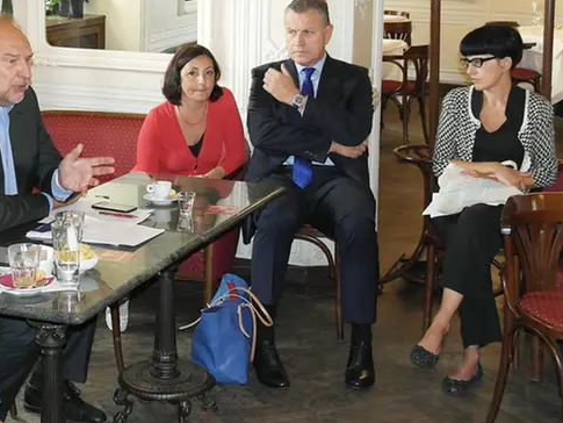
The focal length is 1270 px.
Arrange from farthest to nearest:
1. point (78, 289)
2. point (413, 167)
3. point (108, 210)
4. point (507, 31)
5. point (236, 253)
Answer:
point (413, 167) → point (236, 253) → point (507, 31) → point (108, 210) → point (78, 289)

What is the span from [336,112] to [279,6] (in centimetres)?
93

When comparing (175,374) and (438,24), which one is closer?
(175,374)

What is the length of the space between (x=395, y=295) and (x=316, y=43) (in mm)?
1491

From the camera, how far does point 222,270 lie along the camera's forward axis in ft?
18.7

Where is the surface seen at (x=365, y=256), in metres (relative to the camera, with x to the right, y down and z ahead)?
(0.35, 0.19, 5.26)

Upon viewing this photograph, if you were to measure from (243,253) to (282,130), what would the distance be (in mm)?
1156

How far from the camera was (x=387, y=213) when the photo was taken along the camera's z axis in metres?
8.22

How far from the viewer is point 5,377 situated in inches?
166

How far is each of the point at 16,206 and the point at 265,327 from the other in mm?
1570

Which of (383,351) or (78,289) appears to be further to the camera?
(383,351)

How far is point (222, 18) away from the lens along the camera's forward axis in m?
6.40

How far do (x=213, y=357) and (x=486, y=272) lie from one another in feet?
3.87

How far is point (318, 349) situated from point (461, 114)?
3.95 ft

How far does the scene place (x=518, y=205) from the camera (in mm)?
4732

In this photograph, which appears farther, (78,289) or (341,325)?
(341,325)

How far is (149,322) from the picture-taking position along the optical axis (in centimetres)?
587

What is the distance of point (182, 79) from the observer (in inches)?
220

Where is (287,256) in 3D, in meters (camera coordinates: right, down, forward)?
(0.02, 0.19, 5.37)

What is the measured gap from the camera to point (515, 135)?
5468mm

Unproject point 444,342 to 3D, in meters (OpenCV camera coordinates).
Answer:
(0.74, 0.59, 5.77)

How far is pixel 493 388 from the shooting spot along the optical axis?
517 cm

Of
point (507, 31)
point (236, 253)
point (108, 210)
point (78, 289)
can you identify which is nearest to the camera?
point (78, 289)
